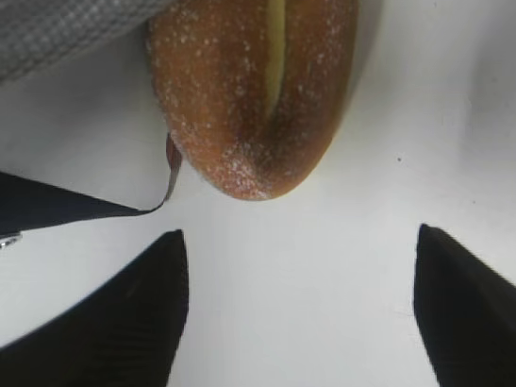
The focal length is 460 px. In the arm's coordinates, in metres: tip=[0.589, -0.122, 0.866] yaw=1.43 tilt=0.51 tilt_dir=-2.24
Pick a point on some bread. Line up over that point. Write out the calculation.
Bread: pixel (256, 69)
Spot straight below the gripper: (374, 199)
Gap right in the picture ≈ -0.019 m
Gap up in the picture ≈ 0.050 m
Picture right, in the arm's axes = (cos(yaw), sin(yaw)) = (cos(1.43), sin(1.43)) = (0.140, 0.990)
Picture up, in the arm's axes = (-sin(yaw), cos(yaw)) = (-0.990, 0.140)
Move = gap right * picture right + gap up * picture up = -0.019 * (0.140, 0.990) + 0.050 * (-0.990, 0.140) = (-0.052, -0.012) m
Goal = tip + move = (0.589, -0.122) + (-0.052, -0.012) = (0.537, -0.134) m
Distance to move = sqrt((-0.052)^2 + (-0.012)^2) = 0.053 m
Lined up before moving (within 0.02 m)? 0.053 >= 0.02, so no
